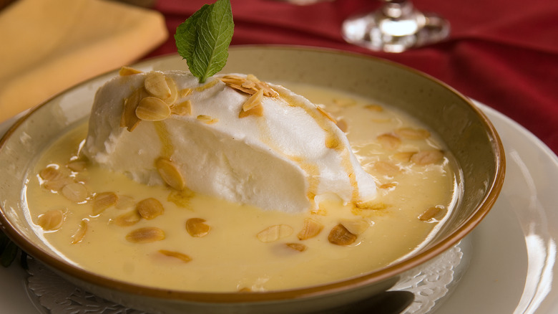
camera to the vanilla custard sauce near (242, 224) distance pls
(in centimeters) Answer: 36.0
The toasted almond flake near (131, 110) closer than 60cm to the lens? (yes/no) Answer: Yes.
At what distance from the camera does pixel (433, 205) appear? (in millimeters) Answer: 375
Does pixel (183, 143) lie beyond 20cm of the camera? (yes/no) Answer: Yes.
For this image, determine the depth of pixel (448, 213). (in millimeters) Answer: 370
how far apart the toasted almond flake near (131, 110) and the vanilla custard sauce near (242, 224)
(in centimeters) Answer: 6.5
